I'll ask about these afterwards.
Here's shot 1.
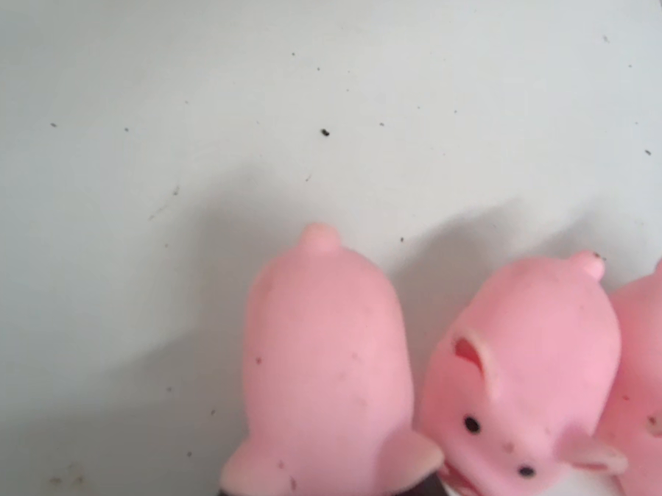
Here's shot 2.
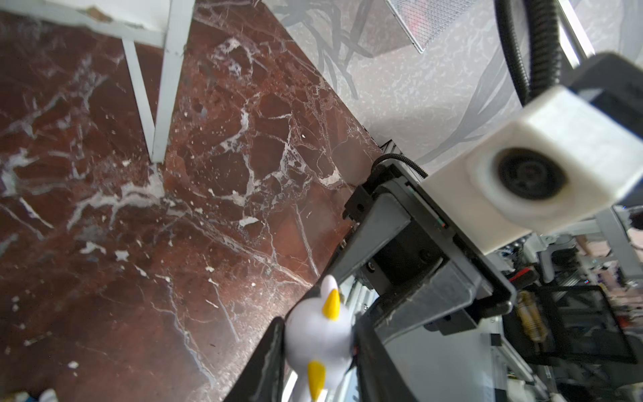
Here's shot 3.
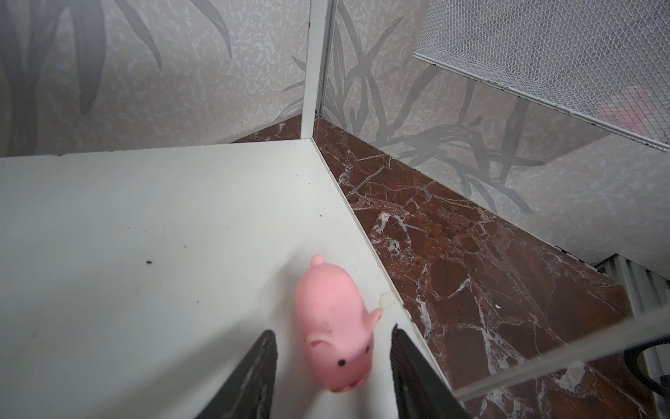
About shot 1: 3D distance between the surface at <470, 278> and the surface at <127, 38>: 11.4 centimetres.
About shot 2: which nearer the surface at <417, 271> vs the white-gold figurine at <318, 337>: The white-gold figurine at <318, 337>.
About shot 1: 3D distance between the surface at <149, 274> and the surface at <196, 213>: 1.7 centimetres.
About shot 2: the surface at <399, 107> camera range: 59.9 centimetres.
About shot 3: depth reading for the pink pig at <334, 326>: 8.9 centimetres.
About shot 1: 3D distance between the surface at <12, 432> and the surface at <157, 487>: 3.0 centimetres.
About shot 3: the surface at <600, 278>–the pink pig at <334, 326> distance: 54.9 centimetres.
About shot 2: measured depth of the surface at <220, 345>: 24.3 centimetres.
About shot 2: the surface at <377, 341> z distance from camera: 7.6 centimetres.
